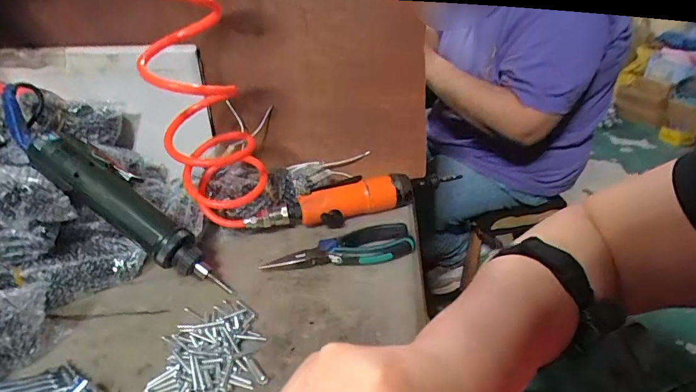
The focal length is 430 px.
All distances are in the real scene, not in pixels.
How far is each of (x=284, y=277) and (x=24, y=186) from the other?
0.800ft

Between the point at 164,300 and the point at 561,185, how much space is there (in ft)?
2.949

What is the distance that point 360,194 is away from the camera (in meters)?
0.506

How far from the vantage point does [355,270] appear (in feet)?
1.405

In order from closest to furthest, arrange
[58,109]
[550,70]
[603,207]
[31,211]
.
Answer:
[603,207], [31,211], [58,109], [550,70]

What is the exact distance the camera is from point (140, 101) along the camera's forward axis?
1.773 feet

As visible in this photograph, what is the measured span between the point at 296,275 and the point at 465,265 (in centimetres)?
89.8

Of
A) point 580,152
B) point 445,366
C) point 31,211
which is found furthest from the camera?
point 580,152

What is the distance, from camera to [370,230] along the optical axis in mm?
463

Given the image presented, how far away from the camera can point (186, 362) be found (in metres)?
0.338

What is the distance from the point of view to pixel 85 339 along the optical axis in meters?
0.380

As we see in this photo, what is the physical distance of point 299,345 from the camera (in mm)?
356

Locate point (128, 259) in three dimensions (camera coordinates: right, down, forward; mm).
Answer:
(-227, 66, 444)

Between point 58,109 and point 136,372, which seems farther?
point 58,109

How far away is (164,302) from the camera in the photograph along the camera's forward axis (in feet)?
1.367

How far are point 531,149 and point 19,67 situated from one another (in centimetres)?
84.1

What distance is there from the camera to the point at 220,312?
0.392 metres

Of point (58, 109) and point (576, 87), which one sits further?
point (576, 87)

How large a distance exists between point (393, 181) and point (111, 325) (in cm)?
32.4

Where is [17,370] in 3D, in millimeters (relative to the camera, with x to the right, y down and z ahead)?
(-274, 145, 355)

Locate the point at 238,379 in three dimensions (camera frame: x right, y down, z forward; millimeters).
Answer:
(-83, 140, 327)

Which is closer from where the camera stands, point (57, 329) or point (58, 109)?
point (57, 329)

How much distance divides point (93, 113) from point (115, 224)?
0.181m
